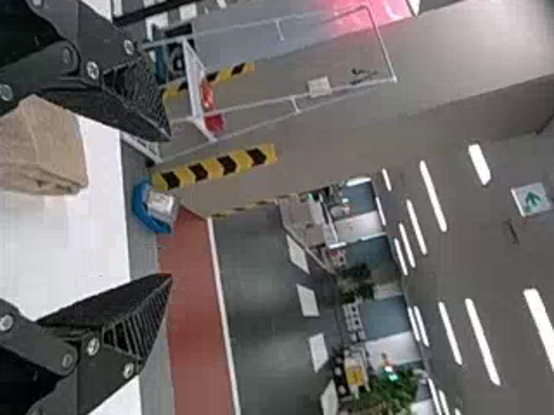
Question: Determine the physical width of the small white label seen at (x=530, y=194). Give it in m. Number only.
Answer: 0.225

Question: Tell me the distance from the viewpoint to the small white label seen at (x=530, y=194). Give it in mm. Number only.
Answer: 2864

